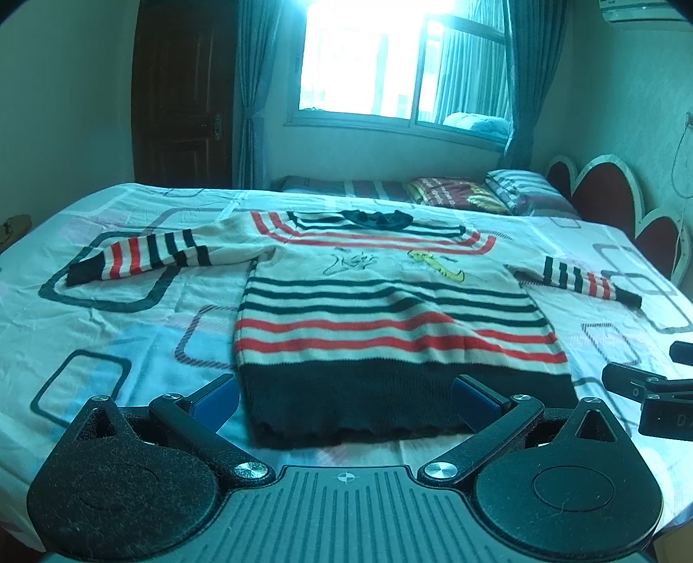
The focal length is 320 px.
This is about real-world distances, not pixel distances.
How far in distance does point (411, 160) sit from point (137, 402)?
2.201 m

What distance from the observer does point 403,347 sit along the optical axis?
1.147 feet

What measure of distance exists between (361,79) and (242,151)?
98.0cm

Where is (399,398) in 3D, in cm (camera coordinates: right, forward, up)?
(4.9, 29.2, -9.0)

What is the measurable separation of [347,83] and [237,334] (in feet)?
7.273

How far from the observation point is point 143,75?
5.040ft

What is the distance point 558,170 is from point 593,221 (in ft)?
1.822

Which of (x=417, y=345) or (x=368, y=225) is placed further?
(x=368, y=225)

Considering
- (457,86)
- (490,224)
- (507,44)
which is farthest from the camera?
(457,86)

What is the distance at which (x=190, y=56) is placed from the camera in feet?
4.992

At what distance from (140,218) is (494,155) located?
2300 millimetres

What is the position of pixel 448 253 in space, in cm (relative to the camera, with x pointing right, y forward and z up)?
(18.9, 58.1, 9.0)

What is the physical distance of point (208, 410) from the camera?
0.362ft

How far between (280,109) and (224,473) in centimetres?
222.0

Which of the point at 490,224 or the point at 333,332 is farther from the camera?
the point at 490,224

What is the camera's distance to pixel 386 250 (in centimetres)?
56.6

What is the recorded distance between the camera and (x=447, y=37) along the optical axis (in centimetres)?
245.8

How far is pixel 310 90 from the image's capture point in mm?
1906

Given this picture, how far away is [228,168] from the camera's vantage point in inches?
78.81

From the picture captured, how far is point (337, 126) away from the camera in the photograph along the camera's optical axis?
1.916m

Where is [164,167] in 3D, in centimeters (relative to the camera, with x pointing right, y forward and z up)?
(-132.6, 194.8, 97.5)

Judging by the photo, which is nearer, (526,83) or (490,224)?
(490,224)

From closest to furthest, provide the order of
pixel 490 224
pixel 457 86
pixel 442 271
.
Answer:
pixel 442 271 → pixel 490 224 → pixel 457 86
